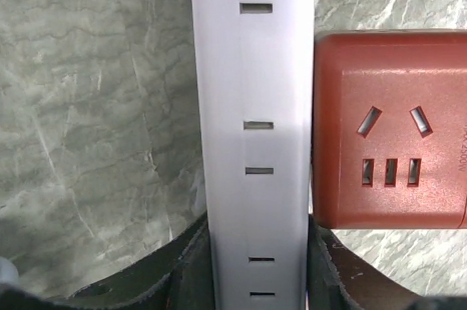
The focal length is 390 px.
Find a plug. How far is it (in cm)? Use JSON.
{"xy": [420, 112], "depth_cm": 10.2}
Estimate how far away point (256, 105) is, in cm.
10.1
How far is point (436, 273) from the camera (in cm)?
32.8
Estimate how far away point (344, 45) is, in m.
0.099
